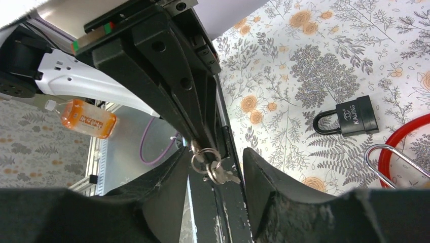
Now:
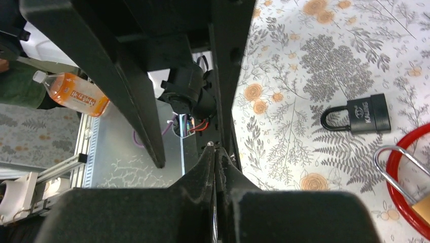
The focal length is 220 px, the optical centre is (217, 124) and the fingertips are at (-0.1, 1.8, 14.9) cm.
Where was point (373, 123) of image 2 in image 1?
[361, 124]
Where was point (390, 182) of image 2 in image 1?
[382, 179]
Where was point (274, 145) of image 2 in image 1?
[272, 152]
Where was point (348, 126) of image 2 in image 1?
[338, 129]
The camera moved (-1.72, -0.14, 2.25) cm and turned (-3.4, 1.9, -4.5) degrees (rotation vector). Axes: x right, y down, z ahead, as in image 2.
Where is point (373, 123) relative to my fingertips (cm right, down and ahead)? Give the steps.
Same point in image 1: (361, 124)
Lens distortion: small
Corrected for the turn = (361, 124) rotated by (3.4, -1.9, 4.5) degrees = (351, 122)
Parallax in x = 351 - 373 = -22 px
Pixels from centre = 351 - 217 = 134 px
Depth = (focal length * move right - pixels from centre * move ahead) / parallax = (220 * (-1.72) - 134 * 2.25) / (-22) = (-378.4 - 301.5) / (-22) = -679.9 / (-22) = 30.9 cm
Right of the camera ≈ 22.2 cm
Down from the camera ≈ -0.1 cm
From the fingertips = (right, down, depth) - fingertips = (22.2, -0.1, 30.9) - (-0.1, 1.8, 14.9) = (22.3, -1.9, 16.0) cm
Between the fingers? no
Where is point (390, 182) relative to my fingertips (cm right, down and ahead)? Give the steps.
Same point in image 1: (382, 179)
Lens distortion: small
Corrected for the turn = (382, 179) rotated by (3.4, -1.9, 4.5) degrees = (365, 176)
Parallax in x = 365 - 390 = -25 px
Pixels from centre = 365 - 217 = 148 px
Depth = (focal length * move right - pixels from centre * move ahead) / parallax = (220 * (-1.72) - 148 * 2.25) / (-25) = (-378.4 - 333) / (-25) = -711.4 / (-25) = 28.5 cm
Right of the camera ≈ 22.8 cm
Down from the camera ≈ 7.7 cm
From the fingertips = (right, down, depth) - fingertips = (22.8, 7.7, 28.5) - (-0.1, 1.8, 14.9) = (22.9, 5.9, 13.6) cm
Between the fingers? no
